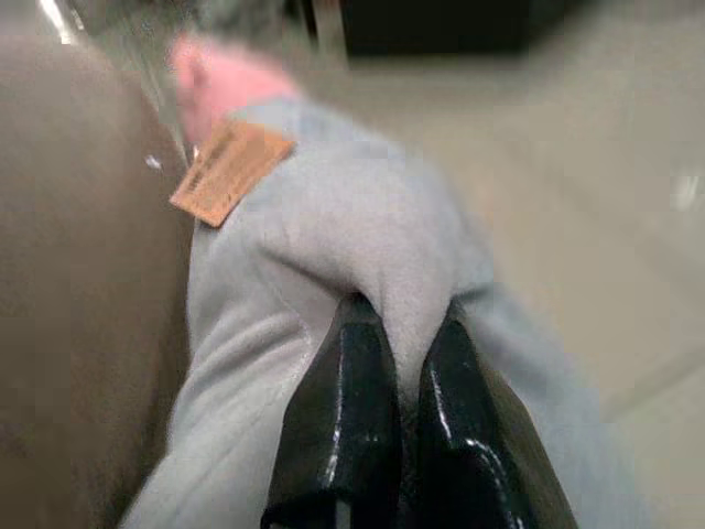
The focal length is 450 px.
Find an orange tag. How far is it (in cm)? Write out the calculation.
Pixel: (240, 153)
Endpoints: (196, 216), (262, 126)
Apparent size = √((262 - 196)² + (216 - 126)²) = 112 px
Physical size ≈ 4.3 cm
Depth = focal length · physical size / apparent size = 450 · 4.3 / 112 = 17.3 cm
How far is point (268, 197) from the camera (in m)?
0.13
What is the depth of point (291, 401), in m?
0.07
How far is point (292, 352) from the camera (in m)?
0.11
